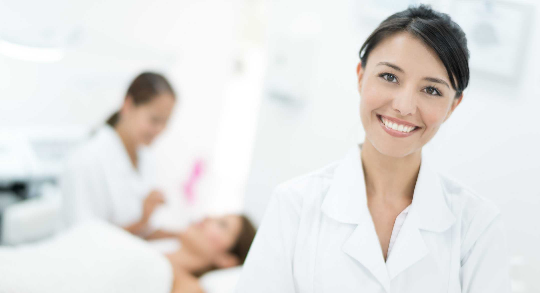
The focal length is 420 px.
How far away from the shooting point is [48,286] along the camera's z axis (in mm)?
1267

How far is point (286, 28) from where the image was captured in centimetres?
196

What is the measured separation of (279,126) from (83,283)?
41.0 inches

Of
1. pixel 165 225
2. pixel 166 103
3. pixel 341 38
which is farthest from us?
pixel 165 225

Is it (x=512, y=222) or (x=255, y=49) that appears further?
(x=255, y=49)

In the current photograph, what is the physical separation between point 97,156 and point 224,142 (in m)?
1.70

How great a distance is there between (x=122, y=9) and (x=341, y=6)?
1.99 m

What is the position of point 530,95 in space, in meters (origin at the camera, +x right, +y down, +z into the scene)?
(0.64, -0.13, 1.03)

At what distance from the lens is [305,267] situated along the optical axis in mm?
889

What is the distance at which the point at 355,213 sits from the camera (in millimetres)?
905

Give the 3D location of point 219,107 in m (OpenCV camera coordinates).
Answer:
(-0.43, -0.33, 3.57)

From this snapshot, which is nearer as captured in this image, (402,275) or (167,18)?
(402,275)

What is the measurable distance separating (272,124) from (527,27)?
3.87 feet

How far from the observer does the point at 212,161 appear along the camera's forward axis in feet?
11.8

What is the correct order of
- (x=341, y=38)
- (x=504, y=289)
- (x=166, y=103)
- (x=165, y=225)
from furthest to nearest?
(x=165, y=225), (x=166, y=103), (x=341, y=38), (x=504, y=289)

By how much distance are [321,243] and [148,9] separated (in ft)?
8.94

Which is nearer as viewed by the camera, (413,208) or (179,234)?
(413,208)

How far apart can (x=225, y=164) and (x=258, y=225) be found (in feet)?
4.78

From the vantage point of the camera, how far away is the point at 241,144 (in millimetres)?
3387

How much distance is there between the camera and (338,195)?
3.03 ft

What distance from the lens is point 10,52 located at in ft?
8.93

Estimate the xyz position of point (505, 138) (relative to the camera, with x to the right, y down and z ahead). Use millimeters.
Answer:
(599, -21, 1074)

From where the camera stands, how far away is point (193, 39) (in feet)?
10.9
